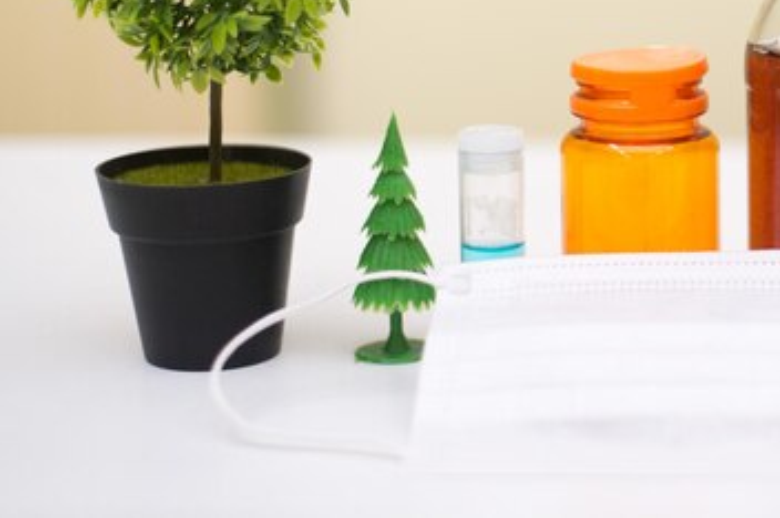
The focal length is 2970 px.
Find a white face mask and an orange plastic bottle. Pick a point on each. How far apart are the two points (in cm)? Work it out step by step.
White face mask: at (743, 366), depth ≈ 81.7 cm
Orange plastic bottle: at (639, 156), depth ≈ 87.6 cm
Offset in the image plane ≈ 6.3 cm
Depth offset = 87.6 - 81.7 = 5.9 cm
Total distance = √(offset in the image plane² + depth offset²) = √(6.3² + 5.9²) = 8.6 cm
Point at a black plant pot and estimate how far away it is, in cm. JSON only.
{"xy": [207, 253], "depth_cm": 86.6}
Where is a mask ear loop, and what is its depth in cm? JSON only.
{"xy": [302, 437], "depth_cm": 81.4}
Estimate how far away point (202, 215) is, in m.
0.86
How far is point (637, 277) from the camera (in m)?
0.85
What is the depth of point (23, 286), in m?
0.98
